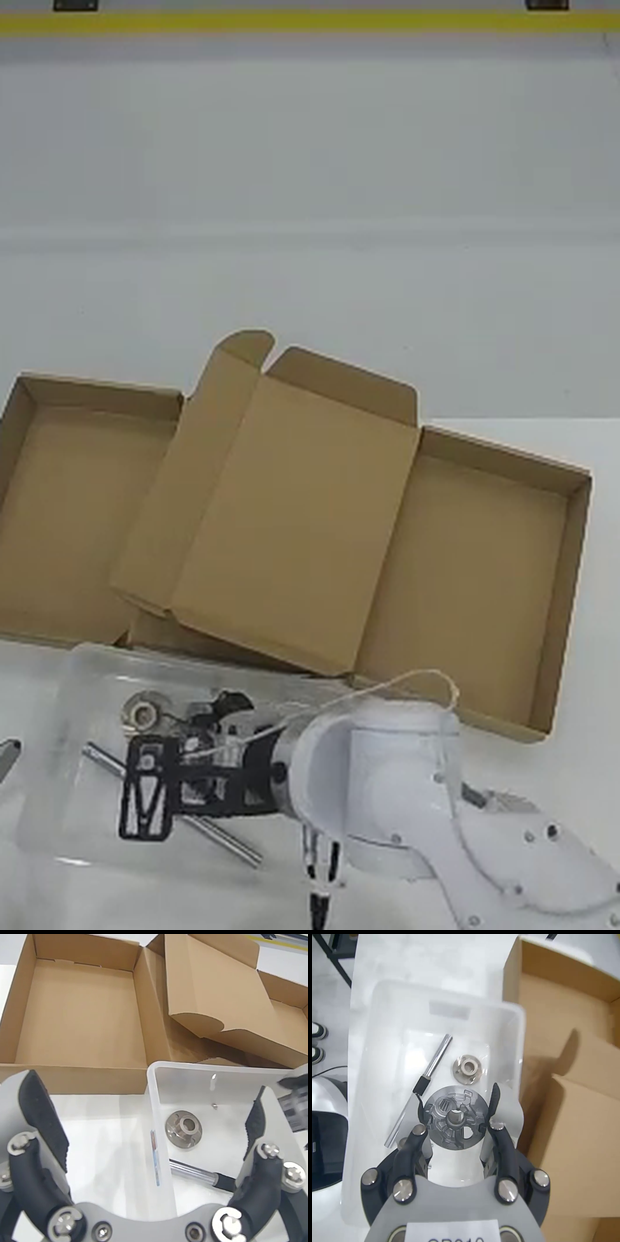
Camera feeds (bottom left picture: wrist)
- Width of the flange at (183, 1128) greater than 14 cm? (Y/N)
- N
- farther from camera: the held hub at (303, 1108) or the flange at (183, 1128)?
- the flange
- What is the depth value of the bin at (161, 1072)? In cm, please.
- 27.6 cm
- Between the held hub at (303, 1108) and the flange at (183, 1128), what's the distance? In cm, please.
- 14.9 cm
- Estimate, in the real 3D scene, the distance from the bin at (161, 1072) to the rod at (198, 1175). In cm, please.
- 14.9 cm
